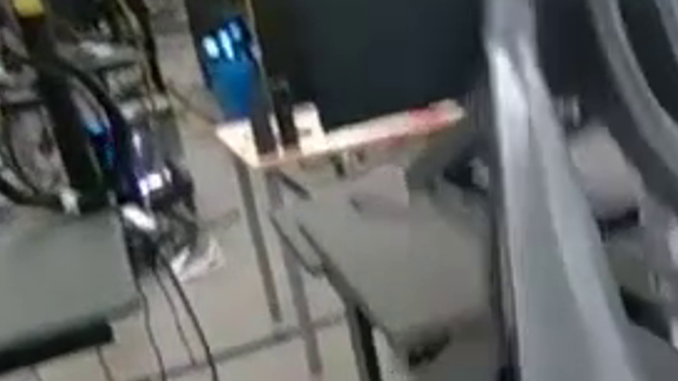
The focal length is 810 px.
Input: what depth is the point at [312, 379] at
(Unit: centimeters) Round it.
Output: The point at [312, 379] sits about 266 cm away.
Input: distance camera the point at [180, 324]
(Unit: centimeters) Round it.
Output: Roughly 321 cm from the viewpoint.
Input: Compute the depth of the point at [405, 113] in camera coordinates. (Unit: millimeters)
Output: It's roughly 1177 mm from the lens.
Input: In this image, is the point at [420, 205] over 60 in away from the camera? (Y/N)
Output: N
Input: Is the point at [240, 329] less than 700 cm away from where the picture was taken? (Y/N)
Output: Y
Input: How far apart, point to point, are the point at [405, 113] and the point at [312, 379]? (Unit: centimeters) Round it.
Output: ~167 cm
